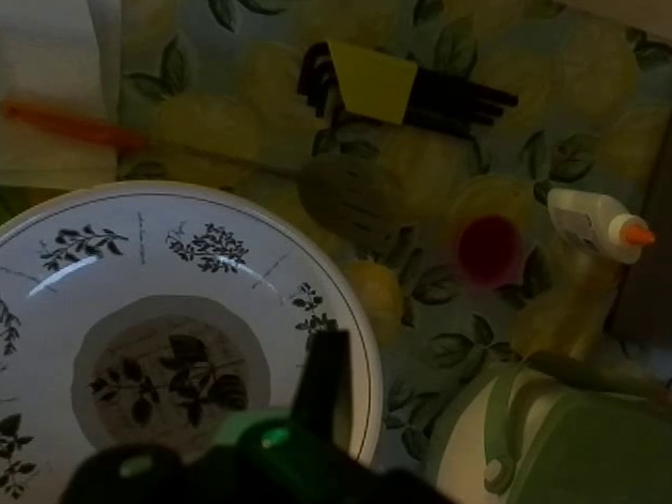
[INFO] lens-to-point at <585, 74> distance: 67.3 cm
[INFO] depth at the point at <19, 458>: 62.2 cm
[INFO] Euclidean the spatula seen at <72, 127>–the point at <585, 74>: 42.3 cm
